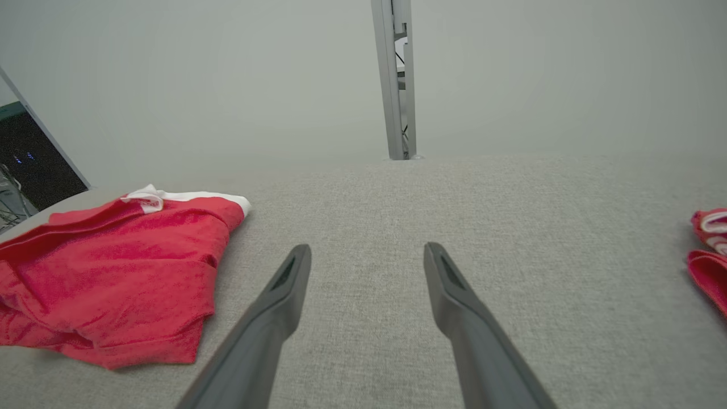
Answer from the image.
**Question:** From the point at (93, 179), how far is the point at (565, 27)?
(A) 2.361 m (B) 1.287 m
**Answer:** B

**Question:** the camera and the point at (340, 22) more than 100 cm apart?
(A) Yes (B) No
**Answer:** B

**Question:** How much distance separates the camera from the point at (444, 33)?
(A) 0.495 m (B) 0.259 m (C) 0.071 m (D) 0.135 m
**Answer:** A

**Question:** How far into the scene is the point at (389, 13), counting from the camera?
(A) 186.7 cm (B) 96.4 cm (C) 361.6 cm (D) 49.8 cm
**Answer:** D

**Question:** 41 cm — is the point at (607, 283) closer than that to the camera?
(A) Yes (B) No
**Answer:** A

